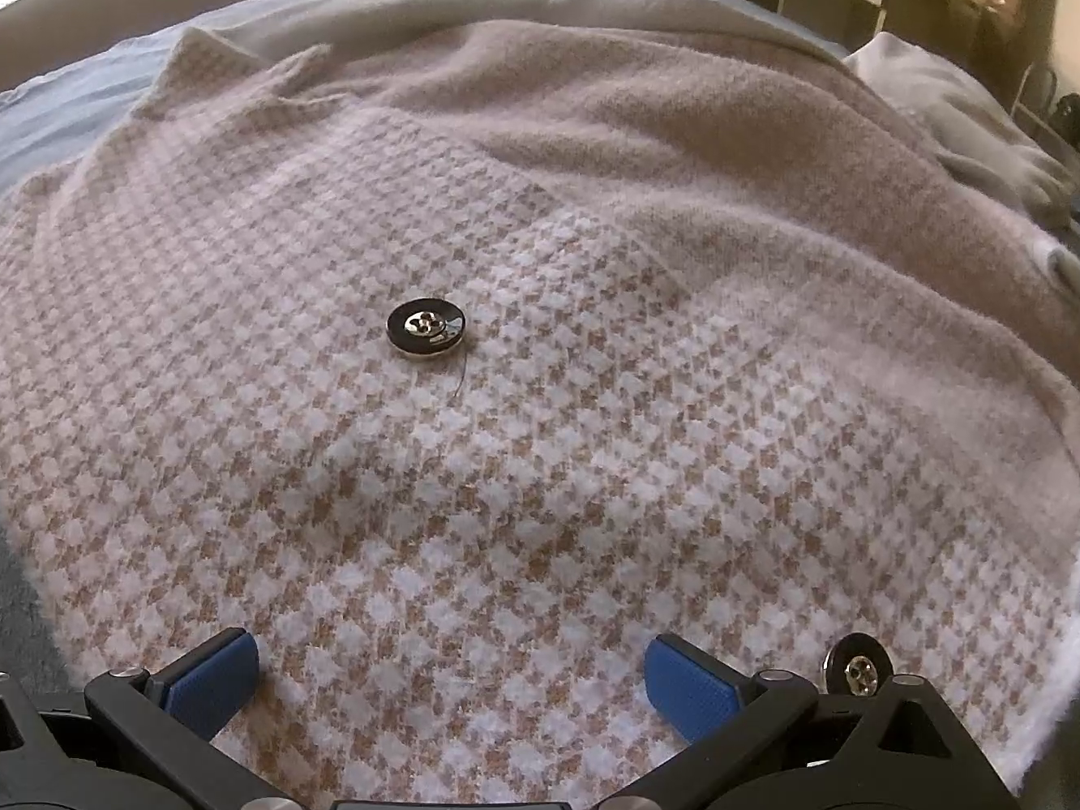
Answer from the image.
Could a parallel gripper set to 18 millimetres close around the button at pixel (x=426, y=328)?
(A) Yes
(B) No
B
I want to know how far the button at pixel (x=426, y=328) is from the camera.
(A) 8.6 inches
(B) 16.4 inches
A
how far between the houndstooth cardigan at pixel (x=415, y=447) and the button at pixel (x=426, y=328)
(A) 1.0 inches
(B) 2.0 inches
B
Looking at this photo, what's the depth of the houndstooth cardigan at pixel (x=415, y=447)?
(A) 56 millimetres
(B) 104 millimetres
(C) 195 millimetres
C
